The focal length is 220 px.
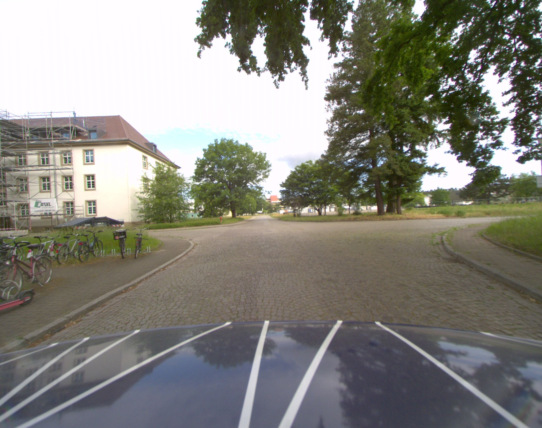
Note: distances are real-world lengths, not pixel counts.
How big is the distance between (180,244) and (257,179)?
39.5 meters

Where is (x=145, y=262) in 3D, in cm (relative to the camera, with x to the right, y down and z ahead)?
(-472, 183, 803)

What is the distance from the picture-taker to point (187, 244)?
42.4 ft

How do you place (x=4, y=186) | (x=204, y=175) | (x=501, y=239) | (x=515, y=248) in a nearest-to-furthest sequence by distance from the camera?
(x=515, y=248), (x=501, y=239), (x=4, y=186), (x=204, y=175)

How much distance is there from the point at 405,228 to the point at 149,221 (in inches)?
1119

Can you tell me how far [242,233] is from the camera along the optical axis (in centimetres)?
1674

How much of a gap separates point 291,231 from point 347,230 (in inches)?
164

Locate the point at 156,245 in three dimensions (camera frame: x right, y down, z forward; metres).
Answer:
(-6.17, 1.68, 11.50)

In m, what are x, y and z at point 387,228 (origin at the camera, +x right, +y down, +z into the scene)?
(8.59, 1.08, 16.11)

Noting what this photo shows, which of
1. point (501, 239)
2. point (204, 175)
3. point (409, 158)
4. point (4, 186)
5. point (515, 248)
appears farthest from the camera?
point (204, 175)

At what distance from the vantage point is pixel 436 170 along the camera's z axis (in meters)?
28.6

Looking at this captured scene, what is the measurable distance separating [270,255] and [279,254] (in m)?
0.33

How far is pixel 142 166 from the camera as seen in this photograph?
31.9 meters

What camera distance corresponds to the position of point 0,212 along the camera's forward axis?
92.8 feet

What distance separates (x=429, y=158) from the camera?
22.6 metres

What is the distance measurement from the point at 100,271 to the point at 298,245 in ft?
24.5

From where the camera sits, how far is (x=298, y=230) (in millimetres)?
17217

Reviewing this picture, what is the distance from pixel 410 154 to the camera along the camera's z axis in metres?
25.2

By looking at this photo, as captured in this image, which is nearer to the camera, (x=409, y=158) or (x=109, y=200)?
(x=409, y=158)

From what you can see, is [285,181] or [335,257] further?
[285,181]

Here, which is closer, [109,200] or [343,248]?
[343,248]

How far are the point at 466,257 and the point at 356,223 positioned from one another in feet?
54.4

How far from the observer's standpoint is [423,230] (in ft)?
47.4
